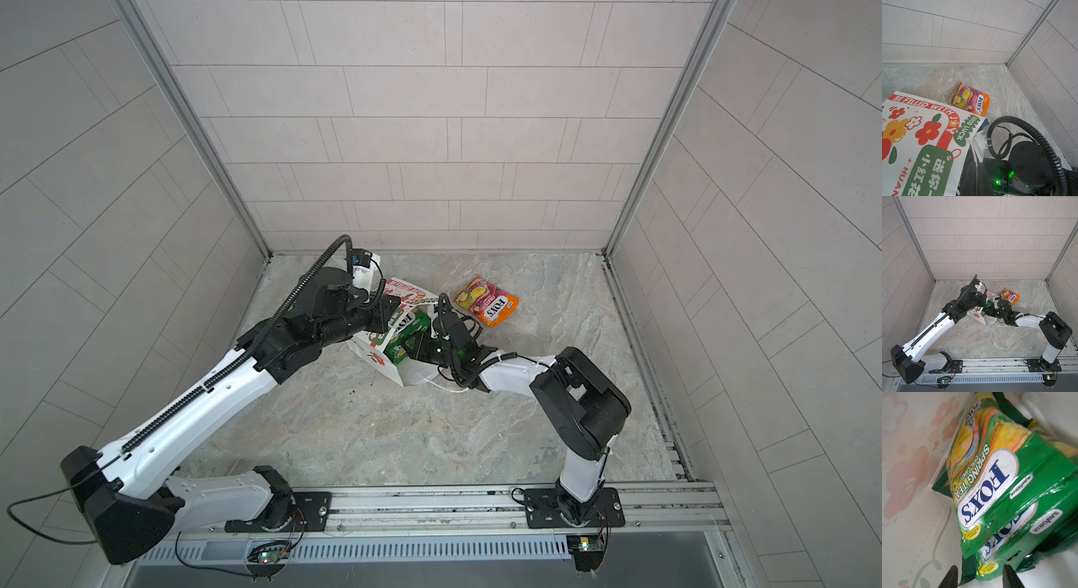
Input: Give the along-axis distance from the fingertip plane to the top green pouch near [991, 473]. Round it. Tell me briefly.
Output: About 5 cm.
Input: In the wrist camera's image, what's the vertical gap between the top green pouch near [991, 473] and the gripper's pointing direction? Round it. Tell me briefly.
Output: Estimate: 6 cm up.
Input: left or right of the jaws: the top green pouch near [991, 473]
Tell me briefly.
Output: Hmm, right.
